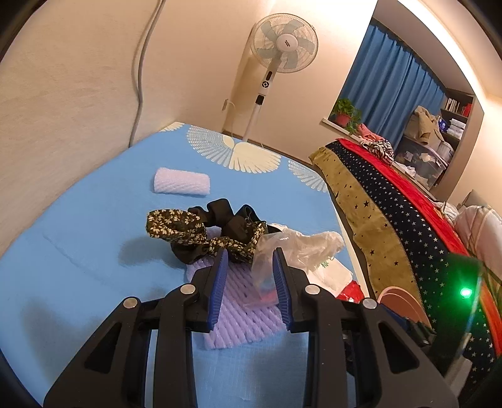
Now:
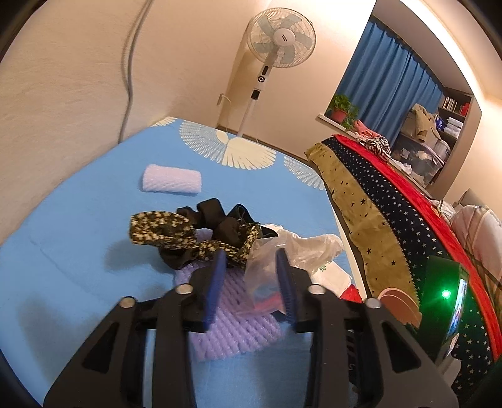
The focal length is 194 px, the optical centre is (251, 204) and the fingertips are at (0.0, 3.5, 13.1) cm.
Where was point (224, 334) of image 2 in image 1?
[232, 323]
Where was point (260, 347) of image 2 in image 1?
[266, 337]
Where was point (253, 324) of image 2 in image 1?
[259, 315]
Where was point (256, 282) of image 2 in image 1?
[262, 275]
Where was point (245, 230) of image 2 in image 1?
[252, 228]
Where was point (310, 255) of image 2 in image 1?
[313, 251]
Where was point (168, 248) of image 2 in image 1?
[181, 243]
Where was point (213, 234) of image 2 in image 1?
[221, 232]
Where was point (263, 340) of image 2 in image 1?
[268, 330]
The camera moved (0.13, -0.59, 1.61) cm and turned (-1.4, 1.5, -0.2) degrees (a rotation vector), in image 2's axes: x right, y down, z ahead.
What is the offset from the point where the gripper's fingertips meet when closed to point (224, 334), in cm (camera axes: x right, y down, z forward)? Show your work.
In image 1: (232, 323)
Lens distortion: too large to triangulate
Depth by eye: about 13.5 cm
Right of the camera: about -2.2 cm
Down from the camera: about 10.8 cm
Offset = (right, down, depth) - fingertips = (-2.2, 10.8, 13.5) - (0.0, 3.5, 13.1) = (-2.2, 7.3, 0.4) cm
Would the fingertips close on that exact spot? no
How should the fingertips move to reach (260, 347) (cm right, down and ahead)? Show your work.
In image 1: (266, 337)
Lens distortion: too large to triangulate
Depth by eye: about 14.0 cm
Right of the camera: about 0.9 cm
Down from the camera: about 13.0 cm
Offset = (right, down, depth) - fingertips = (0.9, 13.0, 14.0) - (0.0, 3.5, 13.1) = (0.9, 9.5, 0.9) cm
Would the fingertips close on that exact spot? no
